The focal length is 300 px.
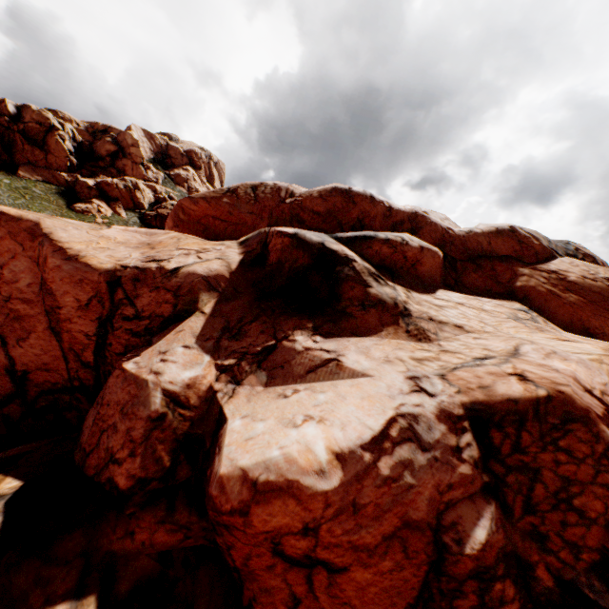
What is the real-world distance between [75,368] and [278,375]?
33.8 ft

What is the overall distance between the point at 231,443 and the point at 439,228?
19.6 m

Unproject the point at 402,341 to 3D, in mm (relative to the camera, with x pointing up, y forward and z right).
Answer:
(-1533, 12742, 4081)

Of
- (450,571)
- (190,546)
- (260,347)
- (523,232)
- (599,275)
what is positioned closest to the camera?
(450,571)

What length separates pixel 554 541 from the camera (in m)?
6.95

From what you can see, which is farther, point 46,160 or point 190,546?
point 46,160

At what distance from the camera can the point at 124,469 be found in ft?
29.5

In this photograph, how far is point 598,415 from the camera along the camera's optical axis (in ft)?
26.5

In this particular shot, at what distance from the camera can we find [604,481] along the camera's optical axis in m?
7.23

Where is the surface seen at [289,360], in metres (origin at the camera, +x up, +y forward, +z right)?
(-2.20, 12.01, -0.58)

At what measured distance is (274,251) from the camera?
16625 millimetres

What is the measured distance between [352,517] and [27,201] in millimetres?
60422

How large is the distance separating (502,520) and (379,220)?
1759 cm

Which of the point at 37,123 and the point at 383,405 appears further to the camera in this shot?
the point at 37,123

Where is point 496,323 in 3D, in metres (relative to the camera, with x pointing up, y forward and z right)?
(-0.88, 14.37, 9.05)

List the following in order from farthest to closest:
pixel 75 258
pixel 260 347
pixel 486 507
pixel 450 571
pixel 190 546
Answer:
pixel 75 258 → pixel 260 347 → pixel 190 546 → pixel 486 507 → pixel 450 571

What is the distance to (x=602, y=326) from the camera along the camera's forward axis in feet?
57.2

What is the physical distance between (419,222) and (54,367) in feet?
75.1

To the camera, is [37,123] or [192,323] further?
[37,123]

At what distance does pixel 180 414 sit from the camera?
10031mm

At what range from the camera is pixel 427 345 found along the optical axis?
40.7ft

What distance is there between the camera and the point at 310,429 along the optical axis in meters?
8.04

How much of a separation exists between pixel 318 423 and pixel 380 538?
282 cm
